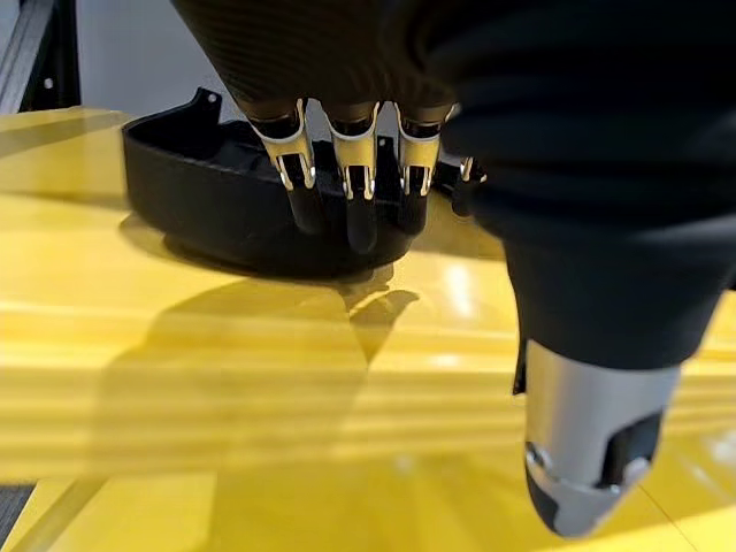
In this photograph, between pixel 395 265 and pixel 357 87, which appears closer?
pixel 357 87

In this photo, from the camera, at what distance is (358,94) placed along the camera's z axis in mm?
90

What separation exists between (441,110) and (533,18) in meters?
0.086

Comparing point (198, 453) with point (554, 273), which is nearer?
point (554, 273)

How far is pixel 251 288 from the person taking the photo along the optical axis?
0.146 m

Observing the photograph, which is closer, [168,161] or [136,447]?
[136,447]

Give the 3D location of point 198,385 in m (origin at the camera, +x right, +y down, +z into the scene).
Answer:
(-0.051, 0.026, 0.103)

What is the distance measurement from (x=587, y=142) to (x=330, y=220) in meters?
0.124

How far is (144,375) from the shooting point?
0.099 m

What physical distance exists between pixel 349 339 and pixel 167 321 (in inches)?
2.28

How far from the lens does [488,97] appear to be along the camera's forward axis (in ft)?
0.180

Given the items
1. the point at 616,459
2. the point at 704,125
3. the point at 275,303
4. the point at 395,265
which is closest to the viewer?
the point at 704,125

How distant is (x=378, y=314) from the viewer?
14.6 centimetres

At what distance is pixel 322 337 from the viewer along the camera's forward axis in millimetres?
124

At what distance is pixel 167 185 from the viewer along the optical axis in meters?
0.150

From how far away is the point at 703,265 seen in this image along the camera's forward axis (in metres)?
0.046

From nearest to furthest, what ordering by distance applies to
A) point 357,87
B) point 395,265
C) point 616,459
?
1. point 616,459
2. point 357,87
3. point 395,265

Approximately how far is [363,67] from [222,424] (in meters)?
0.104

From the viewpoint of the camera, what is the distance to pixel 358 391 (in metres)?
0.117

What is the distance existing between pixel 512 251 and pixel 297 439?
94mm

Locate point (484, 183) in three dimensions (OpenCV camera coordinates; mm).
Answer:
(19, -20, 64)

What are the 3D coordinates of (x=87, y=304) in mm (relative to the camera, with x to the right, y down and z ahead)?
(-89, 2, 112)

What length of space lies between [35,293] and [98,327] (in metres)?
0.026
